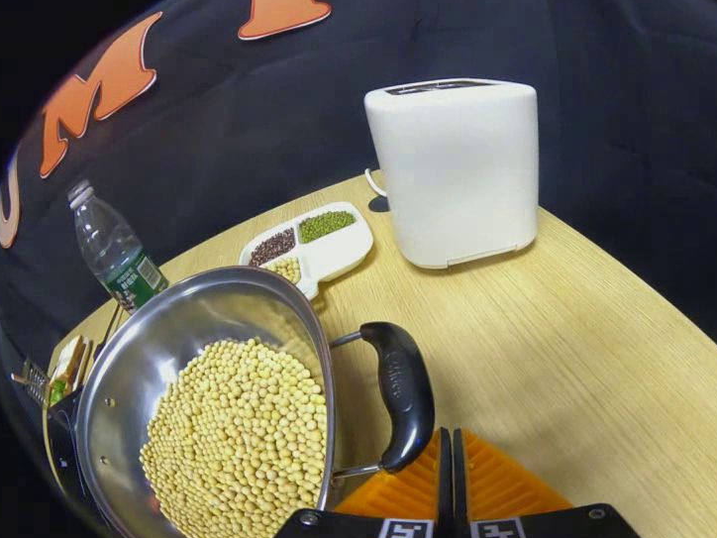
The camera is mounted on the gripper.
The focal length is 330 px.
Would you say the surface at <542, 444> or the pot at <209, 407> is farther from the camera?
The pot at <209, 407>.

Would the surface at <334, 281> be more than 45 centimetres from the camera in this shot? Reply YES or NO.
NO.

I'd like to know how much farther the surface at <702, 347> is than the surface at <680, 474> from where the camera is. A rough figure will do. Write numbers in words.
Five centimetres.

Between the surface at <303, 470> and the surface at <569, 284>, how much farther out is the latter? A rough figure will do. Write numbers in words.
Four centimetres.

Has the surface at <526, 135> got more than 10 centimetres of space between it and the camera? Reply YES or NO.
YES.

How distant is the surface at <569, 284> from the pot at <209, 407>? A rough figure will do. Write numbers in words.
Thirty centimetres.

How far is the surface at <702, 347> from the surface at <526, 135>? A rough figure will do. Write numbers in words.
Twenty-one centimetres.

